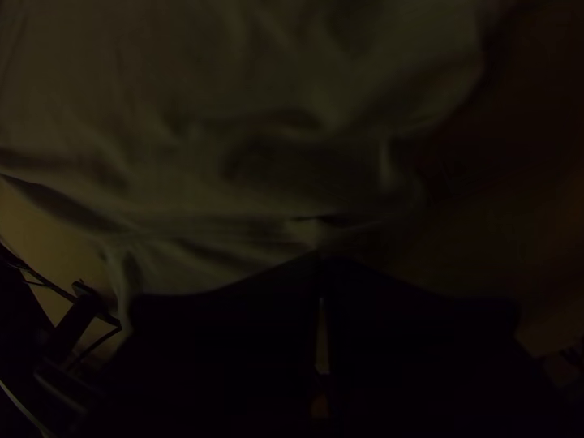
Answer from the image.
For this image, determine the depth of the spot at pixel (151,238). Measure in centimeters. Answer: 14.5 centimeters.
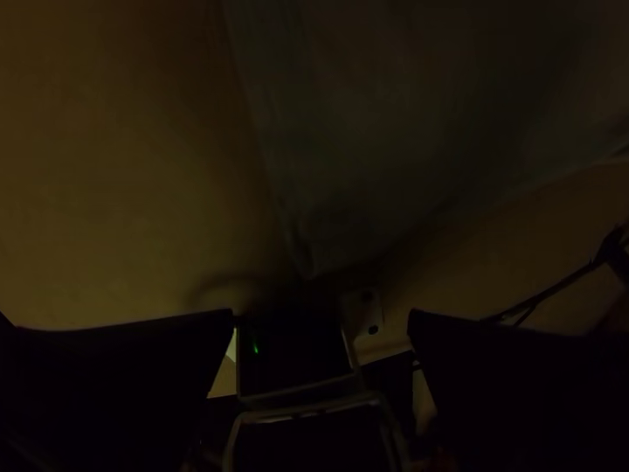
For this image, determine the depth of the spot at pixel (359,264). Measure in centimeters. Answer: 17.0 centimeters.
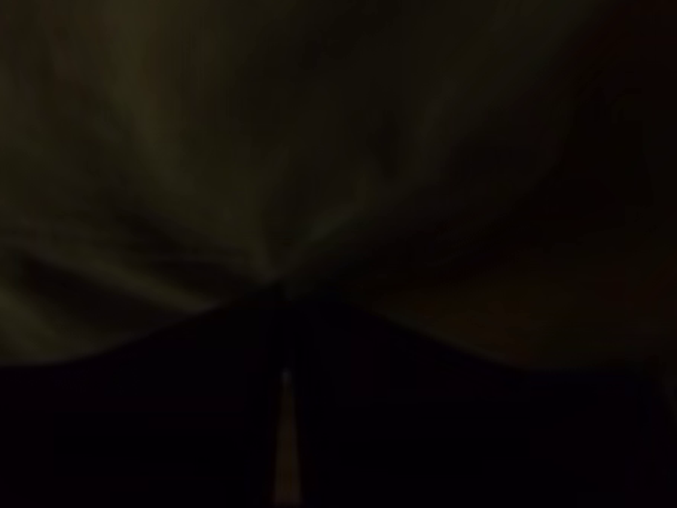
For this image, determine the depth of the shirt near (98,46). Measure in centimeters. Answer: 6.6 centimeters.
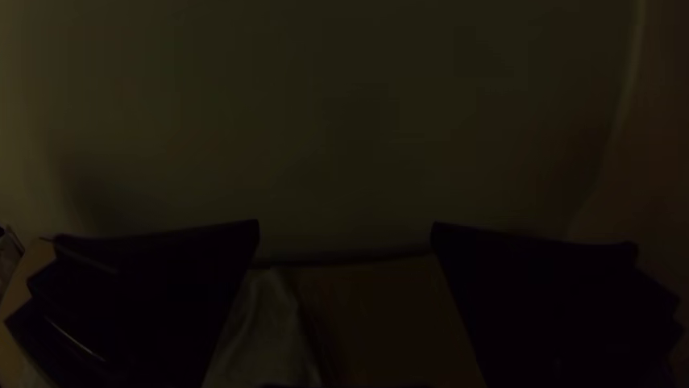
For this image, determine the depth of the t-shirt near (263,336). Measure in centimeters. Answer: 31.2 centimeters.
